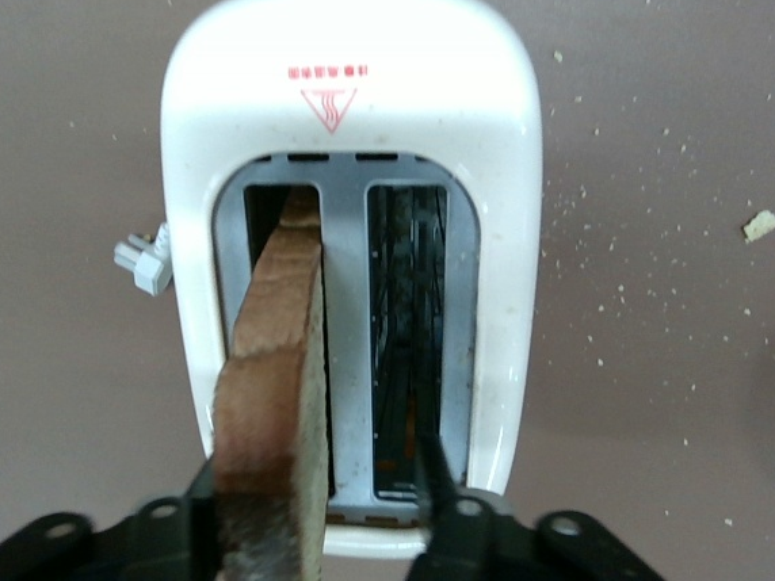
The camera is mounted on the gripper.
Q1. Looking at the image, is the bread slice at [275, 378] situated on the gripper's left or right?
A1. From what I can see, left.

Q2. Please report the up or down distance, in the wrist camera image, between the gripper's pointing line and the bread slice at [275, 378]. I need it in m.
A2. About 0.038 meters up.

